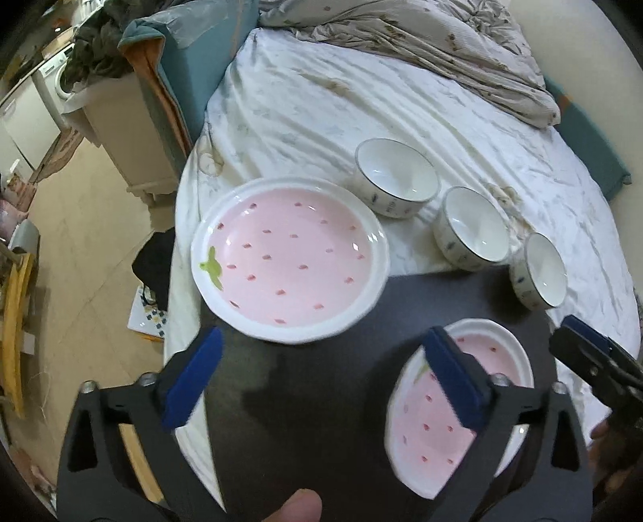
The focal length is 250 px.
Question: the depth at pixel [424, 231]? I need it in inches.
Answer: 12.0 in

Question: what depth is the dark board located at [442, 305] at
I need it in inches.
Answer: 10.3 in

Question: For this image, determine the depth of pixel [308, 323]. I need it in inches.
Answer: 8.2 in

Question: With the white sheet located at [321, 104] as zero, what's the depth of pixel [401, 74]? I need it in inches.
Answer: 6.5 in

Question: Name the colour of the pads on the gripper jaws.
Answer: The pads on the gripper jaws are blue.

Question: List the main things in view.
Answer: Two plates, three small bowls, a dark board, a bed with a white sheet and a patterned blanket, and black gripper jaws with blue pads are in view.

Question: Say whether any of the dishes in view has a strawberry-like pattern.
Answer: Yes, it does.

